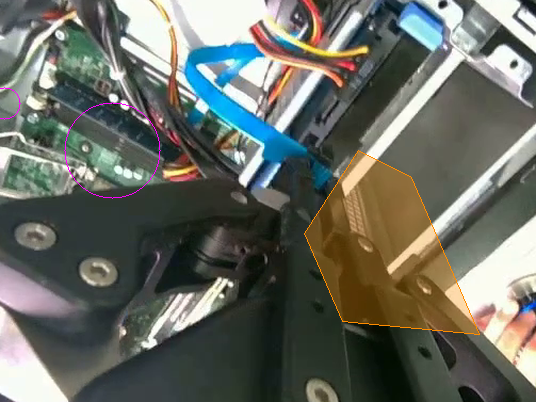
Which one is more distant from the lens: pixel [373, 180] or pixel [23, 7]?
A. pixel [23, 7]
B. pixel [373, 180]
B
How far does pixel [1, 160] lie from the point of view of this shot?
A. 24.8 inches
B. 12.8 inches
B
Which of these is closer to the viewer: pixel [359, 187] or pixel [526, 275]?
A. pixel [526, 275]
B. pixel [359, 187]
B
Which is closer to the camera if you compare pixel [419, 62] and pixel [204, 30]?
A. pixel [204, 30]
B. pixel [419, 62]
B
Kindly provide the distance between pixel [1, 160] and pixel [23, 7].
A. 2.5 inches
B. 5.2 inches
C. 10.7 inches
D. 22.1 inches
B
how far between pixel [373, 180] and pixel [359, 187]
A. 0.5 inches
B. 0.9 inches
A
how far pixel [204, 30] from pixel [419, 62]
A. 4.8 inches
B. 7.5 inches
B
